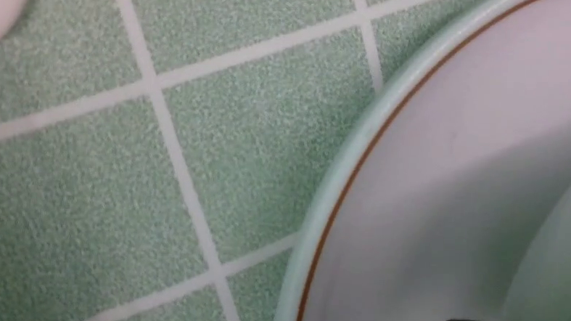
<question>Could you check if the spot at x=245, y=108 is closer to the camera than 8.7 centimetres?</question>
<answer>no</answer>
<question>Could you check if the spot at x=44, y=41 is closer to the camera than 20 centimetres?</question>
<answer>yes</answer>
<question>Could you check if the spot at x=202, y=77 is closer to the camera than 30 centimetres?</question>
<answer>yes</answer>
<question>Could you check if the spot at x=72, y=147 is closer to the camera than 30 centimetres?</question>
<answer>yes</answer>
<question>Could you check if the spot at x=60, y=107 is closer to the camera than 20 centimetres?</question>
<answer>yes</answer>
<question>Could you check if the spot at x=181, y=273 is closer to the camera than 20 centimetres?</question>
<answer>yes</answer>
